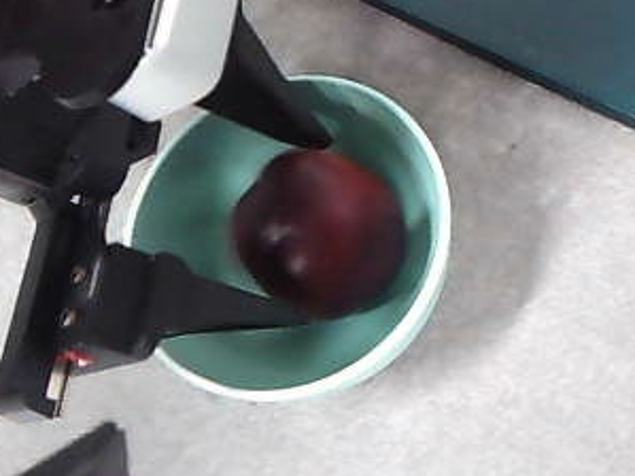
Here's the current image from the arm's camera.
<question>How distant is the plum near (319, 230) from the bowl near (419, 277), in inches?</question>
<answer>Straight line: 1.8 in.</answer>
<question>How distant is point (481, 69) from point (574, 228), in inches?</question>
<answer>Straight line: 3.2 in.</answer>
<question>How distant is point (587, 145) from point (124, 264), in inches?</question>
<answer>Straight line: 7.4 in.</answer>
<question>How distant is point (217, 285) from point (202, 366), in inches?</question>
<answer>Straight line: 1.7 in.</answer>
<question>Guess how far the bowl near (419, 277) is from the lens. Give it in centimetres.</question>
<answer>I'd say 34.3 cm.</answer>
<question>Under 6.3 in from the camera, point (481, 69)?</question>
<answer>no</answer>
